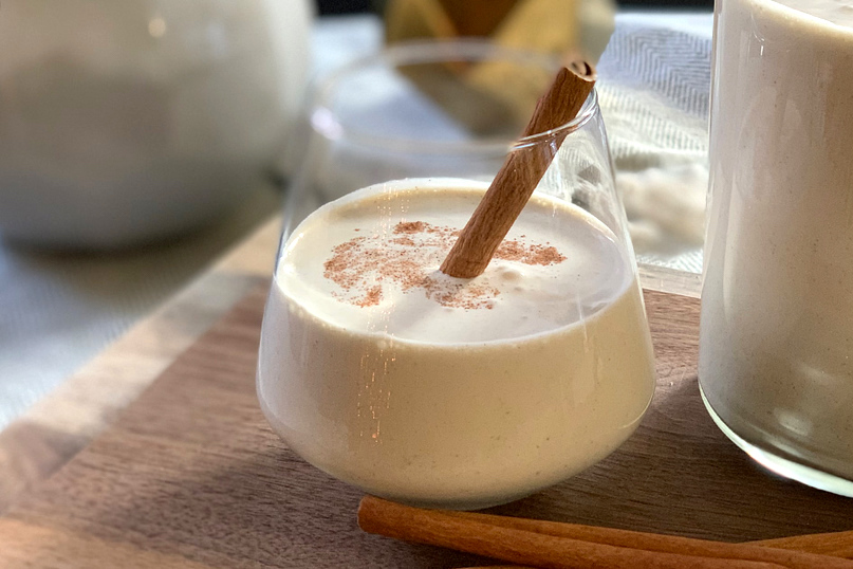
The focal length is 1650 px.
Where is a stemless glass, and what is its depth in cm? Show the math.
Location: (442, 335)
Edges: (406, 49), (487, 505)
Size in pixels = √((487 - 406)² + (505 - 49)²) = 463 px
Real size ≈ 9.3 cm
Depth = focal length × real size / size in pixels = 1650 × 9.3 / 463 = 33.1 cm
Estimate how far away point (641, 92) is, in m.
0.467
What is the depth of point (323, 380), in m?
0.331
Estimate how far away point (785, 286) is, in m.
0.343
